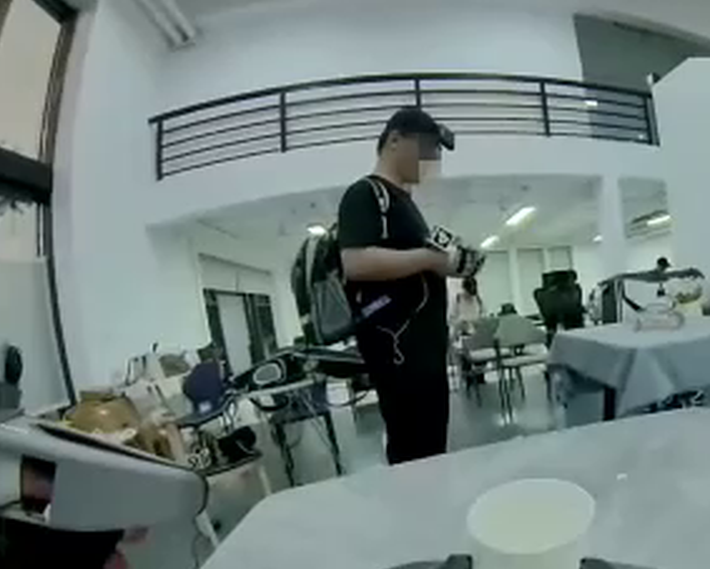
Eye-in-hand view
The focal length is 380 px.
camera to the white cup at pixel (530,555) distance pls 0.13 m
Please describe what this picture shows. A person in dark clothes with a cap and backpack stands in a bright white room with tables, chairs and a railed balcony above, while a pale round object sits on a table in front.
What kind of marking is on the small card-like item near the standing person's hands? A black and white square pattern
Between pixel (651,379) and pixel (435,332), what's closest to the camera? Pixel (651,379)
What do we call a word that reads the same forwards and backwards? A word that reads the same in both directions is called a palindrome.
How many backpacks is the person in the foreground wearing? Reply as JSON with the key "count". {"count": 1}
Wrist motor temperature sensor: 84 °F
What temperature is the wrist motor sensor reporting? 84 °F
